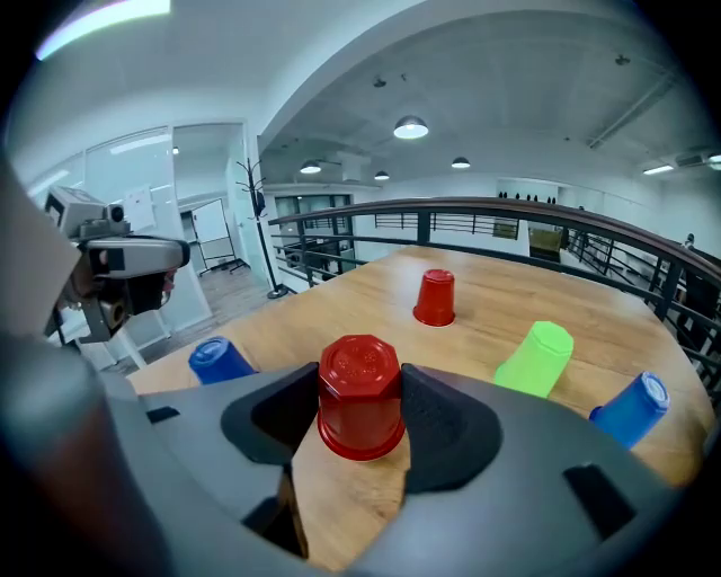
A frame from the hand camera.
Prompt: How far from the camera would you say the point at (x=214, y=259) is?
Response: 3828 mm

Prompt: Going by depth from the camera, is the point at (x=269, y=267) the nearer one relative to the point at (x=299, y=381)?
Response: no

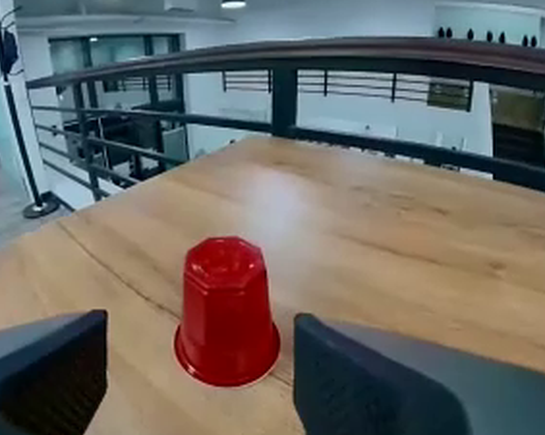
Prompt: How far from the camera would you say the point at (x=167, y=329) is?
Response: 207 mm

Prompt: Going by depth from the camera, is the point at (x=215, y=395) the nearer one relative to the point at (x=261, y=107)?
Response: yes

